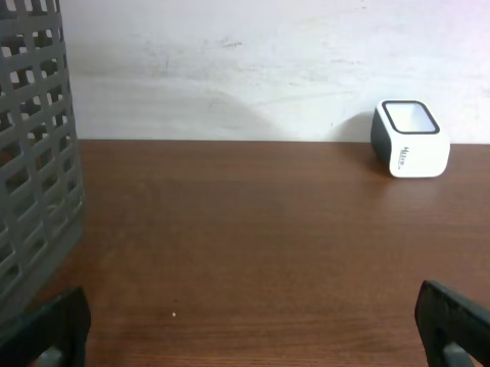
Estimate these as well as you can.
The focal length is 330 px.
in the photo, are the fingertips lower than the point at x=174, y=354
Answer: no
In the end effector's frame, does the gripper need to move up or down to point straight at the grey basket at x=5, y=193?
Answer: down
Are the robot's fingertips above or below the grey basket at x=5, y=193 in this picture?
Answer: below
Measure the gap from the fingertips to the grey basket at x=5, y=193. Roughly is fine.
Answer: 244 mm
